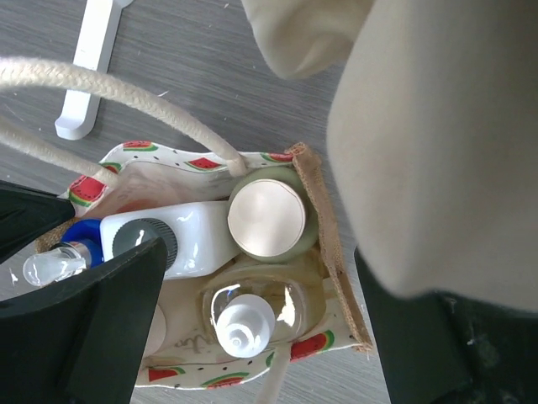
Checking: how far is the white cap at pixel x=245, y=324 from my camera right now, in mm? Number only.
174
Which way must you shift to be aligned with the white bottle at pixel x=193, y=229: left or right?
left
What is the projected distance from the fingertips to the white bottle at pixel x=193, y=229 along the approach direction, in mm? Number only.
37
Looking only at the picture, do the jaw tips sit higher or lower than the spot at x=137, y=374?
higher
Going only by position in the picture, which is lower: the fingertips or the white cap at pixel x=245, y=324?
the white cap at pixel x=245, y=324
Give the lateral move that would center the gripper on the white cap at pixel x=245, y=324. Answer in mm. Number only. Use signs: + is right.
-8
